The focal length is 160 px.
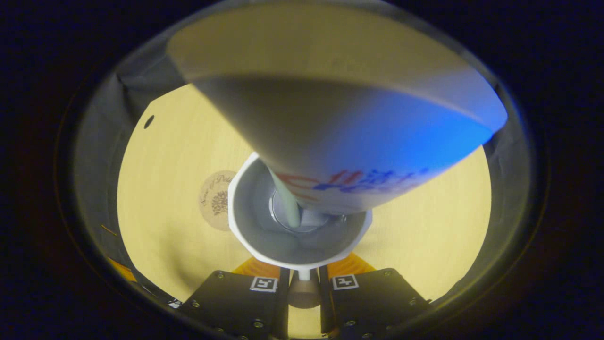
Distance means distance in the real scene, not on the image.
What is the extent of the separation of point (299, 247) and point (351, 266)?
4.1 cm

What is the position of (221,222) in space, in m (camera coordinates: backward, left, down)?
(-0.182, 0.115, 0.076)

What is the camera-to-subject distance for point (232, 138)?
0.716ft

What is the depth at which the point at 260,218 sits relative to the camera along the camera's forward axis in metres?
0.106

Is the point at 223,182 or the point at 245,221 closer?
the point at 245,221

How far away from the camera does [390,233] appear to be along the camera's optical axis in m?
0.170

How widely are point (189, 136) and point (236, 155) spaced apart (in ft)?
0.447

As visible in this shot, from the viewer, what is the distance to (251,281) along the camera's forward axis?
2.37 inches

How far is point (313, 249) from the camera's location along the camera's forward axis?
9.4 cm

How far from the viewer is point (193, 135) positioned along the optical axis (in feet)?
0.745

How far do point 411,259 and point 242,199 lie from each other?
0.254 metres

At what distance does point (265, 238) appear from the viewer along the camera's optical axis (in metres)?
0.091

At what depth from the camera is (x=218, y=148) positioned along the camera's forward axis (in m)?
0.215

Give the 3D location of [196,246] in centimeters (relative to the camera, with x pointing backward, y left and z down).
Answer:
(-17.5, 17.5, 13.4)

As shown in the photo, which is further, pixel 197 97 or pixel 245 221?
pixel 197 97

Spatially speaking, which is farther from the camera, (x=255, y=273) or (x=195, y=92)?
(x=195, y=92)
